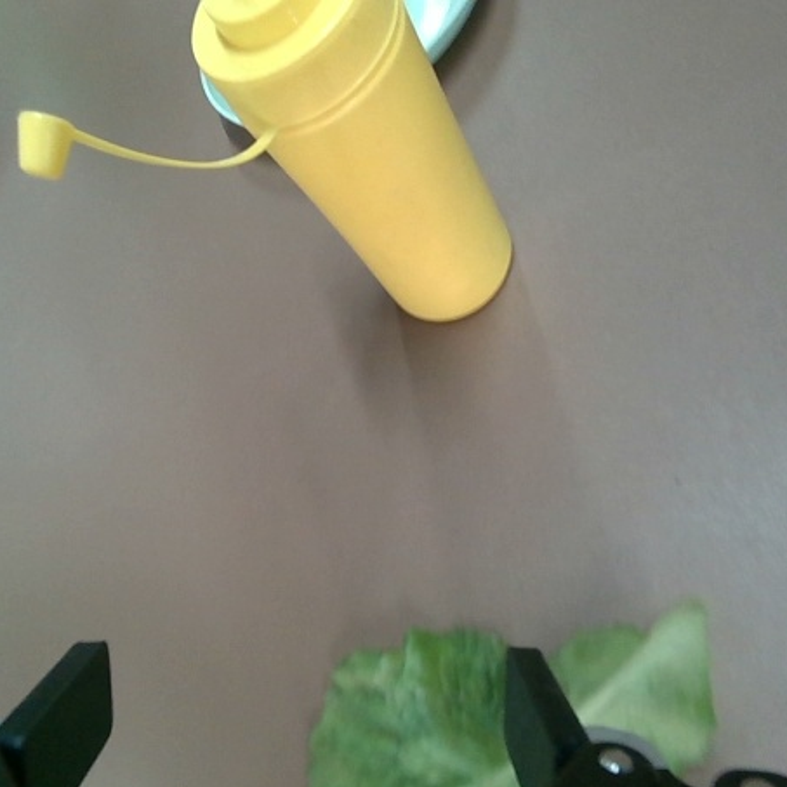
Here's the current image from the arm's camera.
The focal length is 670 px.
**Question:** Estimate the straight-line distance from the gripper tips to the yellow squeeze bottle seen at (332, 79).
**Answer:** approx. 6.1 in

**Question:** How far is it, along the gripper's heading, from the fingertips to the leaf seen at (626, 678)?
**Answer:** approx. 2.0 in

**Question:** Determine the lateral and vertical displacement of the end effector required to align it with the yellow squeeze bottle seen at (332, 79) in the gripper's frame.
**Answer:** right: 0.2 in, up: 5.9 in

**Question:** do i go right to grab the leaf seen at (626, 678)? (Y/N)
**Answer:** Y

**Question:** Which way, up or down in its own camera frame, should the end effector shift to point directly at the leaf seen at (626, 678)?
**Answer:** down

